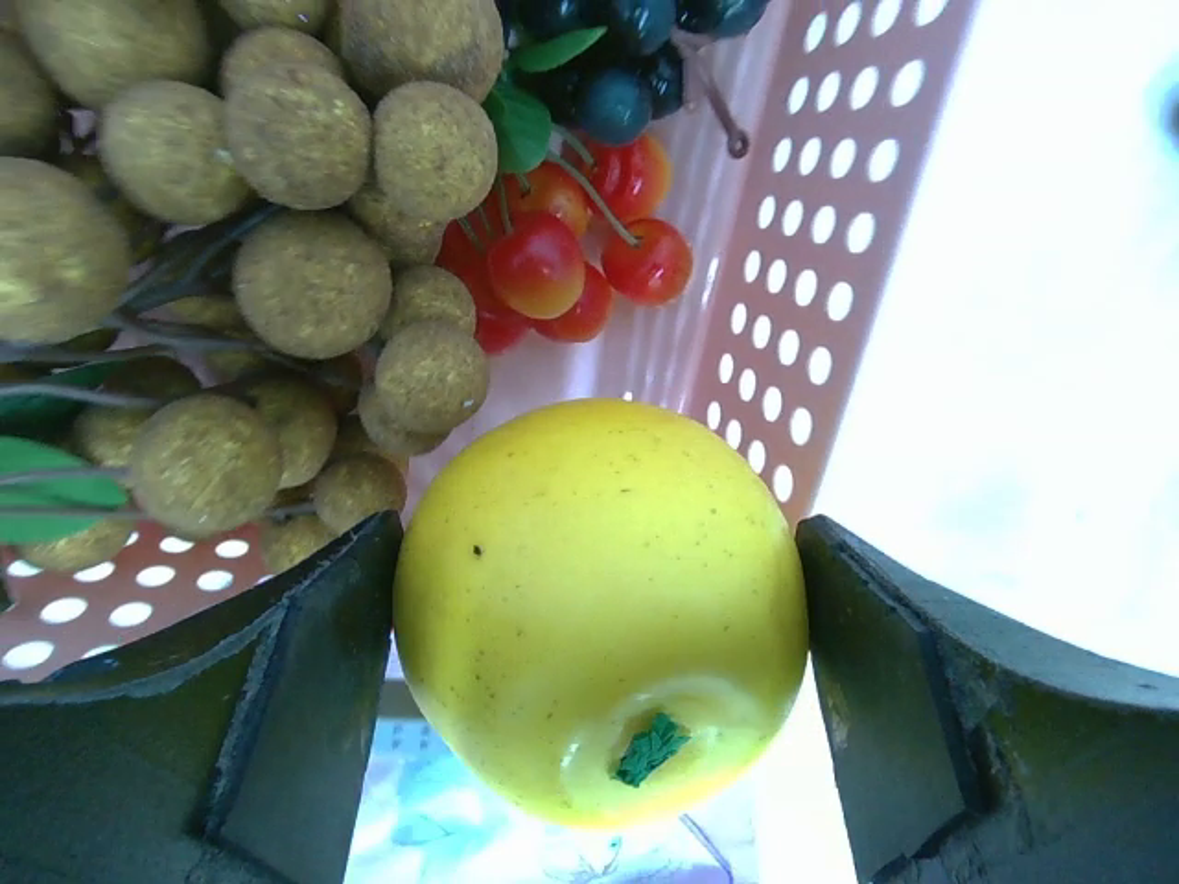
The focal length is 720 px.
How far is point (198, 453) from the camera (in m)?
0.130
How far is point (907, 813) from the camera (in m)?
0.094
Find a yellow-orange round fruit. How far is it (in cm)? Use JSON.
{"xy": [599, 617], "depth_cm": 10.4}
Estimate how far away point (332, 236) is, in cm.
12.8
